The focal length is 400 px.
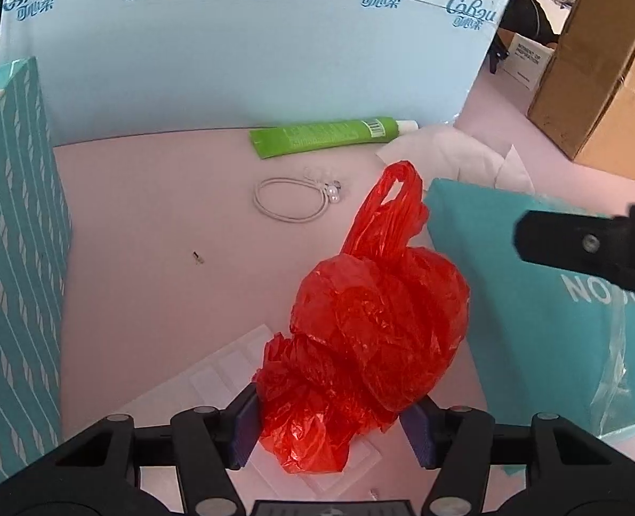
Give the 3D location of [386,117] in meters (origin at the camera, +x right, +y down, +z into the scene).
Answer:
(0.063, -0.132, 0.352)

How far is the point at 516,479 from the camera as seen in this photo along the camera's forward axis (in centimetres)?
15.8

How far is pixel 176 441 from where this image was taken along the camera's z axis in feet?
0.265

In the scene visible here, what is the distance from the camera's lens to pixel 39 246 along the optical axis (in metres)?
0.154

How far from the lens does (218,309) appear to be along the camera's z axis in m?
0.202

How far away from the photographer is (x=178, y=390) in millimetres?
168

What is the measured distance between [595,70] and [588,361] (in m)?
0.421

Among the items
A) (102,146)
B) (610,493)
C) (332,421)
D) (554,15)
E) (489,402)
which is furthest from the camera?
(554,15)

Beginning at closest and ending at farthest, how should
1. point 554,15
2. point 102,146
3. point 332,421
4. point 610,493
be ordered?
point 610,493 < point 332,421 < point 102,146 < point 554,15

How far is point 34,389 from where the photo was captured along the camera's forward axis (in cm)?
12.1

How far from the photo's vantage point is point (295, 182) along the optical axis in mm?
286

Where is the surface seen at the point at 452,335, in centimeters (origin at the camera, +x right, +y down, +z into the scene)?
(4.3, 2.4, 12.1)

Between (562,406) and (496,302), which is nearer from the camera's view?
(562,406)

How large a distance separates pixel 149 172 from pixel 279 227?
10.9 centimetres

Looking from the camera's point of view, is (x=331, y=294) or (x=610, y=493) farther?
(x=331, y=294)

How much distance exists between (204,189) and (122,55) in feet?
0.413

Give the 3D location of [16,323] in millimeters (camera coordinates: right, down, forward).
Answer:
(-114, 21, 117)

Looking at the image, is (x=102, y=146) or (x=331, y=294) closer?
(x=331, y=294)

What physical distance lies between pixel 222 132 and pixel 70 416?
0.248m

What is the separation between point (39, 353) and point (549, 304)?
26.5 centimetres

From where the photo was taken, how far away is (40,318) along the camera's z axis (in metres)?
0.144

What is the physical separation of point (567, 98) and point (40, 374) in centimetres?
61.4

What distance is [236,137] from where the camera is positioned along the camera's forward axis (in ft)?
1.033
